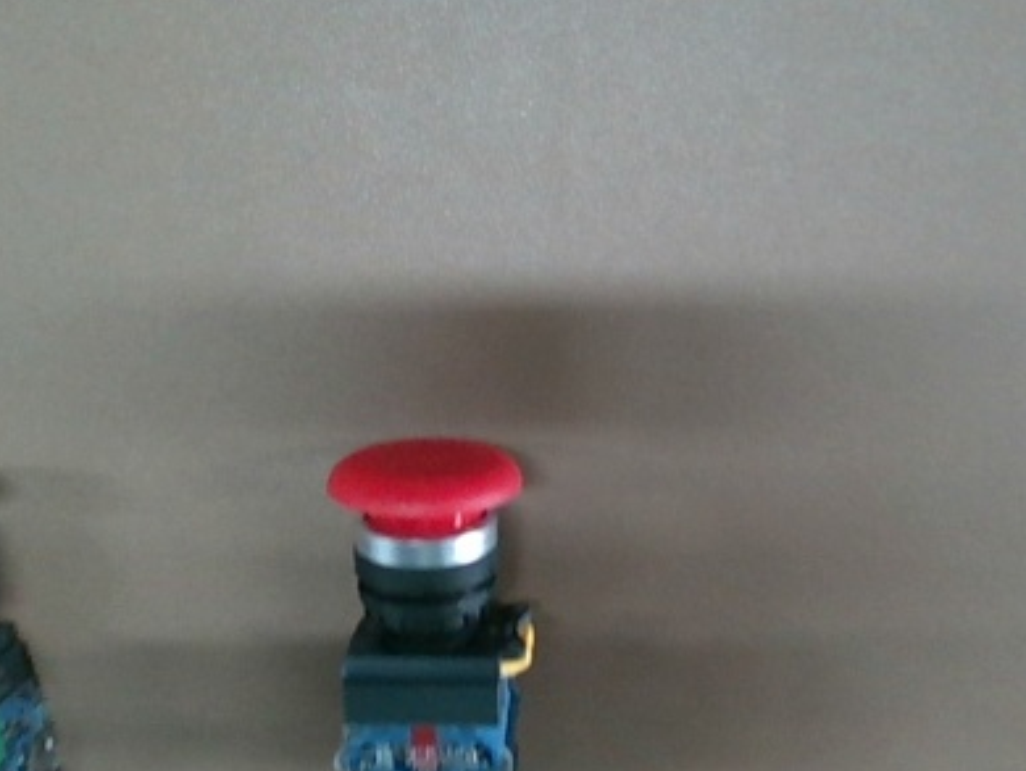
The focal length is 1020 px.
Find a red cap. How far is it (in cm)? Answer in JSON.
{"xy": [422, 485], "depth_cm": 20.2}
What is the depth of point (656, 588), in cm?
23.2
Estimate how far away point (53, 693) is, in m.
0.238
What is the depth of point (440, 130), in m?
0.209
